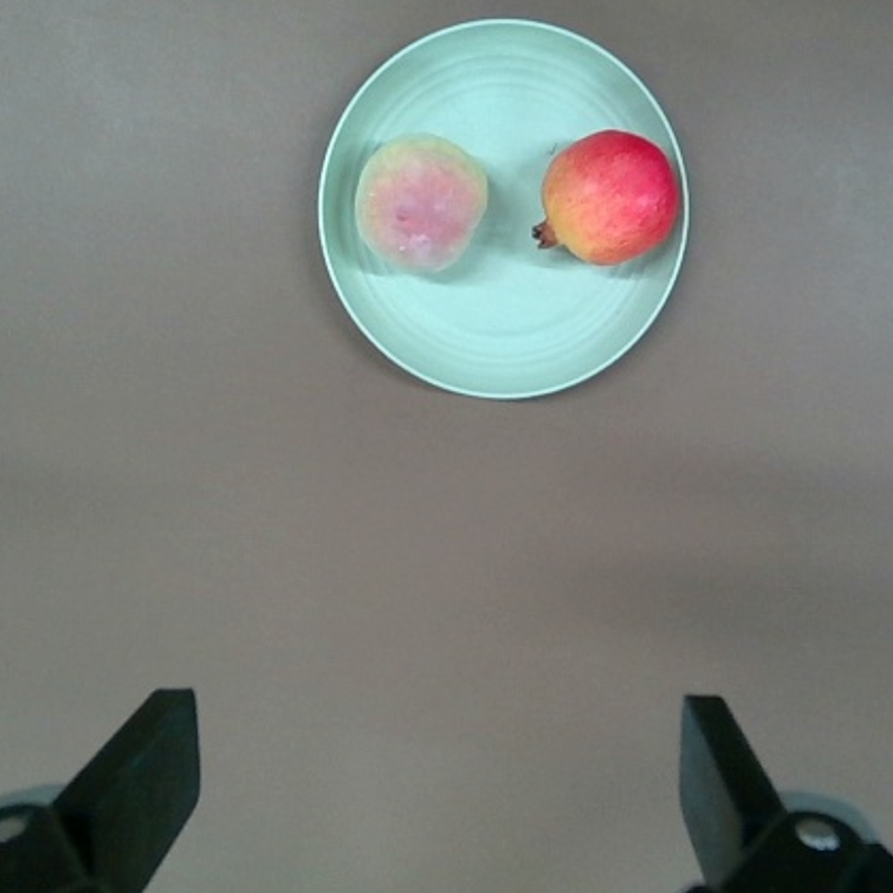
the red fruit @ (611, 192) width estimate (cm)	8
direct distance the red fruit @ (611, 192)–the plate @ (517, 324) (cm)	11
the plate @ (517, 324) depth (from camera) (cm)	54
